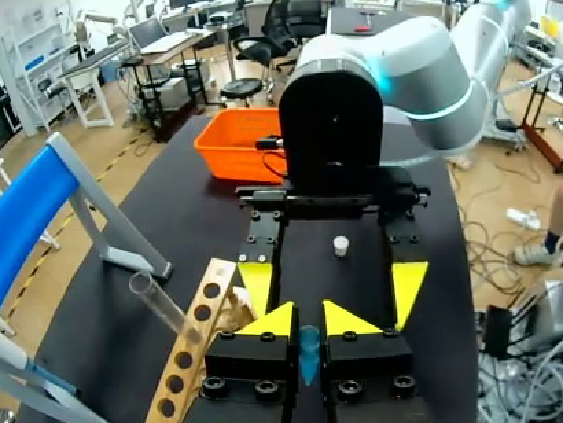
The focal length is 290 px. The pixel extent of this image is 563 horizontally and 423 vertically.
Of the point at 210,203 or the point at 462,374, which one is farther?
the point at 210,203

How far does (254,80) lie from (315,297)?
1.940 meters

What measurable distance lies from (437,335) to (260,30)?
3992 mm

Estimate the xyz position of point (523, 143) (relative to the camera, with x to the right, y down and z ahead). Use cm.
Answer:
(188.4, -51.2, 165.3)

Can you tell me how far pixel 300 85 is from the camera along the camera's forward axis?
0.532 feet

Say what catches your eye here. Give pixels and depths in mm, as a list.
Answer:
- rack (186, 350): 280 mm
- tube (162, 306): 221 mm

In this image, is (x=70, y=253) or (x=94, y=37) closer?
(x=70, y=253)

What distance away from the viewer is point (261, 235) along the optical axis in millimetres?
189

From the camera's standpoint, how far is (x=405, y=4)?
3400 mm

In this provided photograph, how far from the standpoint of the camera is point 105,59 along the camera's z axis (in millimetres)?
2222

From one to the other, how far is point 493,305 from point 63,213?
2.748 metres

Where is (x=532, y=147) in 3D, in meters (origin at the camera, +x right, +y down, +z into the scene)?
(2.063, -0.505, 1.711)

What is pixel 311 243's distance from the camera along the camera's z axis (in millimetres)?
467

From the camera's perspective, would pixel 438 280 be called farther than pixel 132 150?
No

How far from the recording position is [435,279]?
0.388 m

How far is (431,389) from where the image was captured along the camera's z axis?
0.281 m

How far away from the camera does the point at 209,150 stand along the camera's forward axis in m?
0.535

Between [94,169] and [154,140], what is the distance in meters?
0.615
